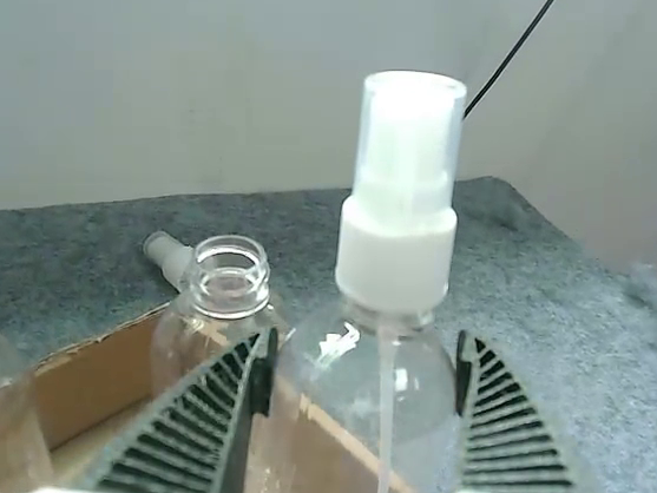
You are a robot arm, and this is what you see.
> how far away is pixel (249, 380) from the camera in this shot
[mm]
109
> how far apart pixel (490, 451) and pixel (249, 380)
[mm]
48
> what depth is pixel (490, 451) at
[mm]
88
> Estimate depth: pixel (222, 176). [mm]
369
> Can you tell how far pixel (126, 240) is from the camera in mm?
315
